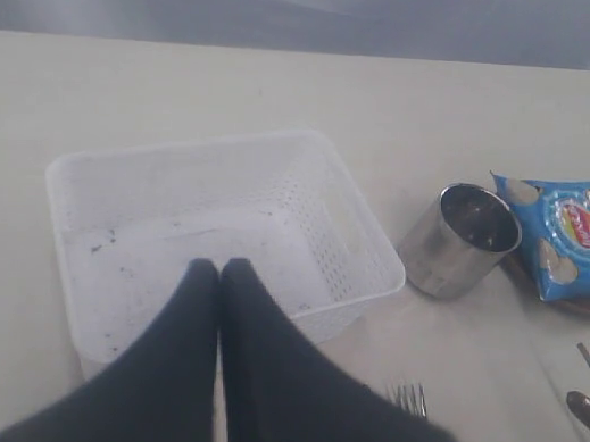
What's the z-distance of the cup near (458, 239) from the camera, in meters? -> ~0.429 meters
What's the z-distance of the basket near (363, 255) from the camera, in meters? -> ~0.424 meters
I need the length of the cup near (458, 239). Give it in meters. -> ~0.101 meters
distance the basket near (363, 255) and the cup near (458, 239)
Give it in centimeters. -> ~7.4 centimeters
